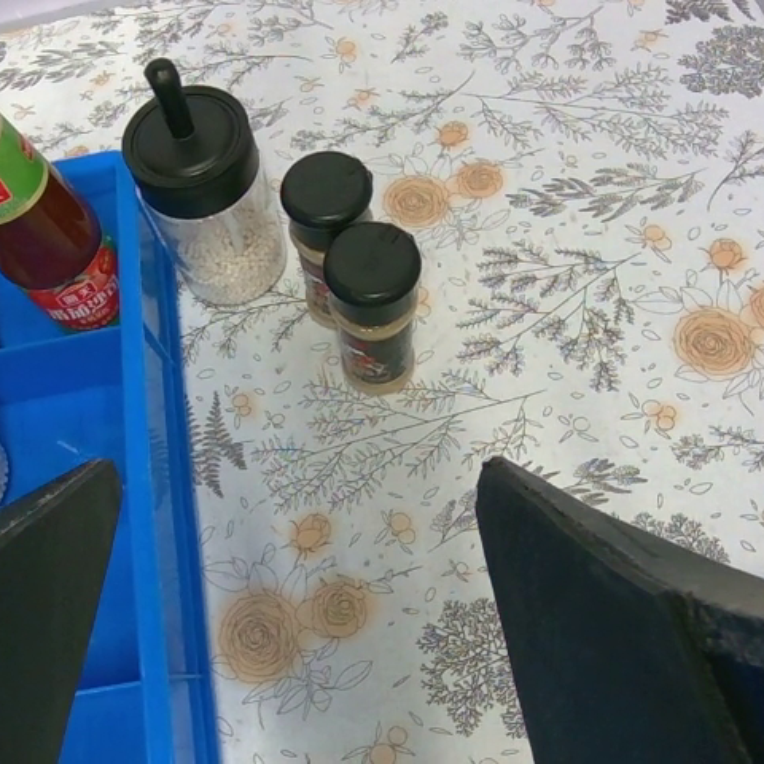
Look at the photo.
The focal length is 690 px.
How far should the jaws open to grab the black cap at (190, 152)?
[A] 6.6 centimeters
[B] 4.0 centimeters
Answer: A
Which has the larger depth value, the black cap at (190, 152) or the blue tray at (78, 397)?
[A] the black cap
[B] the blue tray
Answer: B
